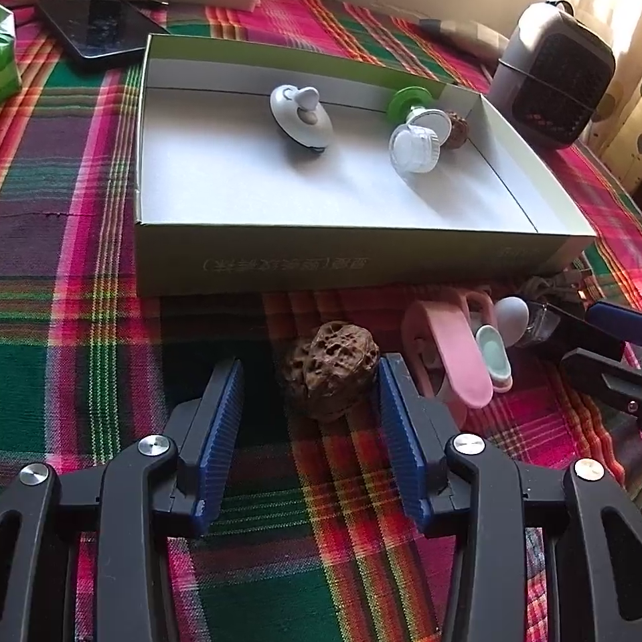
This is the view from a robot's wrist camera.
Using the phone as the anchor, say whether the green-rimmed cardboard box seen at <343, 268> is right or left of it in the image.
Options: right | left

right

Answer right or left: where is the phone relative to the wrinkled brown walnut in the photo?
Options: left | right

left

With respect to the camera, is the phone moved farther or closer when it's brought to the wrinkled brown walnut?
Options: farther | closer

closer

With the gripper camera view in mind, would the wrinkled brown walnut be narrower than 10 millimetres?
Options: Yes | No

No

To get the green-rimmed cardboard box seen at <343, 268> over to the phone, would it have to move closer to the camera or farther from the camera?
Options: closer | farther

farther

To get the wrinkled brown walnut to the phone, which way does it have to go in the frame: down or up?
Options: up | down

up

